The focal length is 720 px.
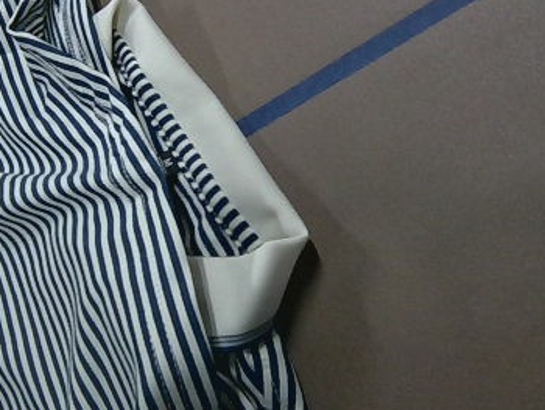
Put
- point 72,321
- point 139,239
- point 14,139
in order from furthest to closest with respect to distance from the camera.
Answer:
1. point 14,139
2. point 72,321
3. point 139,239

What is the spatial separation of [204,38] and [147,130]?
0.174 ft

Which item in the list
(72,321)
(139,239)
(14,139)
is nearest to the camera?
(139,239)

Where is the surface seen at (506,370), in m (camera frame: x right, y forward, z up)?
(0.078, 0.250, -0.055)

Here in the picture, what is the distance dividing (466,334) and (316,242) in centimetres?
6.7

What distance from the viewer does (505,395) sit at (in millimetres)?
248

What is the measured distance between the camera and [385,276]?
0.906 feet

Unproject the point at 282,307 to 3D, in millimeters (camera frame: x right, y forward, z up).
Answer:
(4, 294, -41)

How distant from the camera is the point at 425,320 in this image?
26.6cm

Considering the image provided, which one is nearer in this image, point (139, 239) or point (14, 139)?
point (139, 239)

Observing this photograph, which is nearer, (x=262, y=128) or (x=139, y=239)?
(x=139, y=239)

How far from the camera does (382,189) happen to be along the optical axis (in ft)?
0.935

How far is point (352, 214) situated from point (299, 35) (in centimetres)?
8.8

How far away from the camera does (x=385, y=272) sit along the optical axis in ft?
0.907

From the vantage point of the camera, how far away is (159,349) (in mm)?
270

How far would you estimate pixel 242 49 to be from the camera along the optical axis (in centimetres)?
33.3

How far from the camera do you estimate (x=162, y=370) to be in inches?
10.53

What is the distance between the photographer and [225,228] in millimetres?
306

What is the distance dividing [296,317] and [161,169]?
8.3 centimetres

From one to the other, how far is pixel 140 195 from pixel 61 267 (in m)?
0.055

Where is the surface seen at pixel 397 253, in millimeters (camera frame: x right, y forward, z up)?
(47, 276, -18)

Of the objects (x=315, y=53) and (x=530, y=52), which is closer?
(x=530, y=52)

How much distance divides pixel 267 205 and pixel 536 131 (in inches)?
4.15
